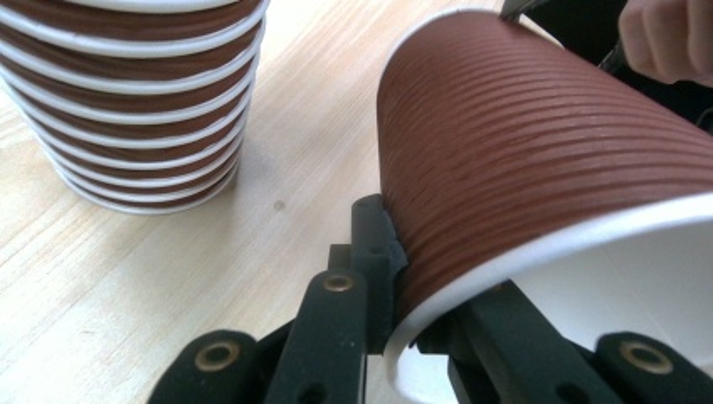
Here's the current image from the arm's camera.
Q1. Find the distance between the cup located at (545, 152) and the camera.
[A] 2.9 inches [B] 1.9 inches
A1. A

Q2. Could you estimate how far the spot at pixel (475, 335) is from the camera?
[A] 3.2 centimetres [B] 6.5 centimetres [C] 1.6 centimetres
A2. B

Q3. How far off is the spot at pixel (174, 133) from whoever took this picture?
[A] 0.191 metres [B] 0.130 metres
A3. B

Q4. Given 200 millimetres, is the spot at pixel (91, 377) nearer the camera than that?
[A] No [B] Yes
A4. B

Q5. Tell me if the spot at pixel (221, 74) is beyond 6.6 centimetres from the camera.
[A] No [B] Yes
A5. B

